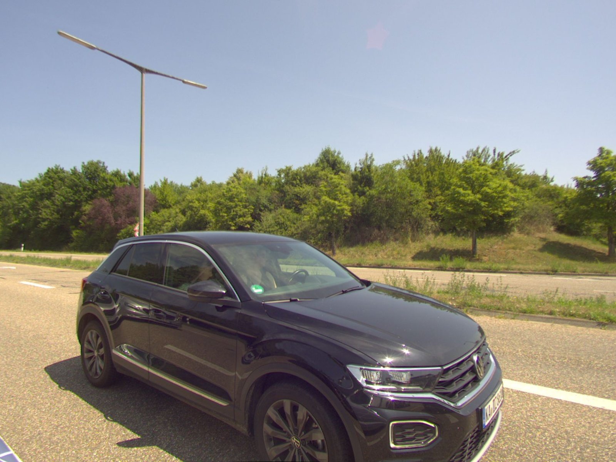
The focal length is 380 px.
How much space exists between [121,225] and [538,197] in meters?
43.2

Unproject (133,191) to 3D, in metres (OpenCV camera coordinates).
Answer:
(-21.99, -4.82, 46.83)

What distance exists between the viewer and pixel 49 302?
28.3 feet

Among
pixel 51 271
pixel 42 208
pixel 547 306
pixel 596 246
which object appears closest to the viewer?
pixel 547 306

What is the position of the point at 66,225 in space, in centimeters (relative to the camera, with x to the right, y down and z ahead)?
(-3606, -77, 5471)

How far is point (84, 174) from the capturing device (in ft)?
179

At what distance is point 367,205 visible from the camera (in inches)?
1170

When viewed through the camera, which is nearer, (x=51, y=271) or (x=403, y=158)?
(x=51, y=271)

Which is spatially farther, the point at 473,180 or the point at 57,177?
the point at 57,177

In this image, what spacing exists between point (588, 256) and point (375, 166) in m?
15.6

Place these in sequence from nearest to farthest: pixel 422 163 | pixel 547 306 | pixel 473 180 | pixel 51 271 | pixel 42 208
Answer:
pixel 547 306
pixel 51 271
pixel 473 180
pixel 422 163
pixel 42 208

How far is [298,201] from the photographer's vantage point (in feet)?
115

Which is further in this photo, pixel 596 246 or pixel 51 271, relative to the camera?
pixel 596 246

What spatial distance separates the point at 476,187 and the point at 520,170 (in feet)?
34.9

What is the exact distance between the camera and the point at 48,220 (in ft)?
180

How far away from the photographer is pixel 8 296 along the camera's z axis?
32.3 feet

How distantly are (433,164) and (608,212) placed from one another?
1175cm

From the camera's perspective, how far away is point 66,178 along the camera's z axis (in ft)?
177

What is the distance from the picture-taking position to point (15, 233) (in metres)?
67.6

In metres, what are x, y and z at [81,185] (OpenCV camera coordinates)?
(-32.33, -6.33, 52.33)

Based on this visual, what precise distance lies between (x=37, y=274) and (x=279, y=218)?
18746mm

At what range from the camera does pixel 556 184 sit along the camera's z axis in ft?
112

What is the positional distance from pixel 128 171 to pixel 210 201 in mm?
18546
